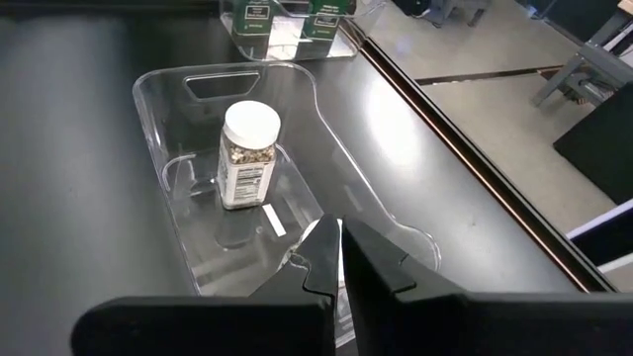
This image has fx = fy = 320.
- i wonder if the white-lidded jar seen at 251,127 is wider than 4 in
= no
